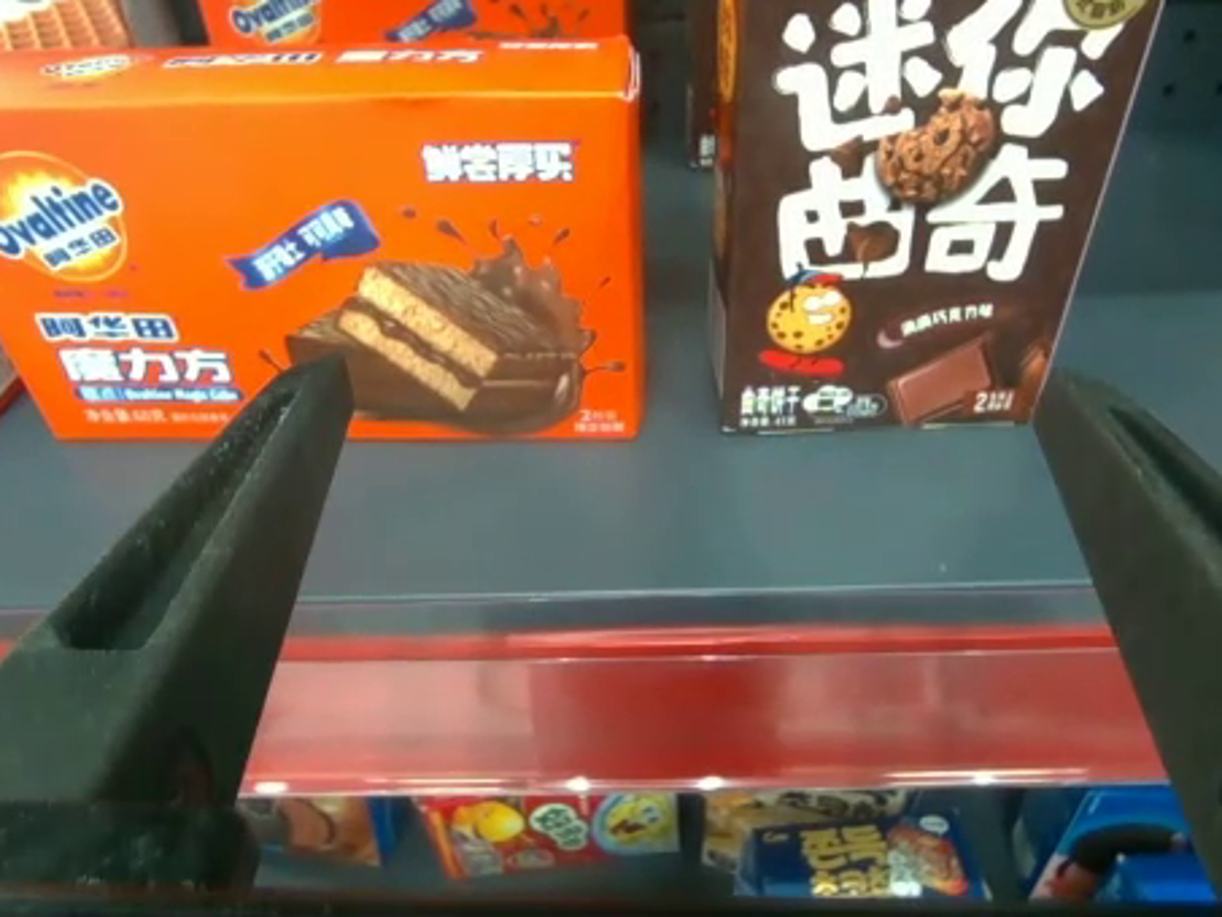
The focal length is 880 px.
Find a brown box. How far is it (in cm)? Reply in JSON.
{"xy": [932, 66], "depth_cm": 18.7}
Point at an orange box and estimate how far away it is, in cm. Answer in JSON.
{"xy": [219, 217], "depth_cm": 21.0}
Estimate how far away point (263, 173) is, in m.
0.202
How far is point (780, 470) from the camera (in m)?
0.241
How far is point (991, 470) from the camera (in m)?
0.239
